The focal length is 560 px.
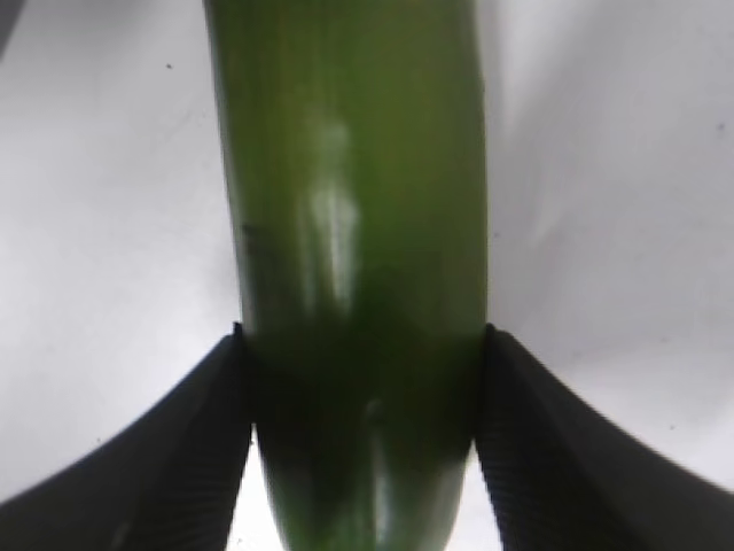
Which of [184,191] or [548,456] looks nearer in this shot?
[548,456]

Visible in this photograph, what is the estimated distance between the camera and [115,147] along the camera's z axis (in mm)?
140

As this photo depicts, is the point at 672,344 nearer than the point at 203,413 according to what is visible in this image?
No

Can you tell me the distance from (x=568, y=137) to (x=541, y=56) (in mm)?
17

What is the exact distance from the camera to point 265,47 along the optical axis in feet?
0.29

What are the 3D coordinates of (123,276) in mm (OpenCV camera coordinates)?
(-64, 6, 147)

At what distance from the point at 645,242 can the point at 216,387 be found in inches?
3.49

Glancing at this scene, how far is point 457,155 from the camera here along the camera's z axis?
3.85 inches

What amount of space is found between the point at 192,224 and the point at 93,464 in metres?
0.07

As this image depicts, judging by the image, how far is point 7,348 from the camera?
6.34 inches

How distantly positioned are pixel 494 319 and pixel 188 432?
7.2 cm

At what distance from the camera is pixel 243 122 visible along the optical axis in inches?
3.78

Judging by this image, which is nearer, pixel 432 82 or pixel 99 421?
pixel 432 82

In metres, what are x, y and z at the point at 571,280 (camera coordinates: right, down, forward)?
(0.043, 0.006, 0.121)

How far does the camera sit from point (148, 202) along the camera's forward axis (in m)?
0.14

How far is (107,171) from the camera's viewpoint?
0.465 ft

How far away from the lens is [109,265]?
14.7 cm

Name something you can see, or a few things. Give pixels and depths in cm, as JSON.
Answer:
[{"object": "cucumber", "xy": [357, 230], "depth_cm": 9.3}]
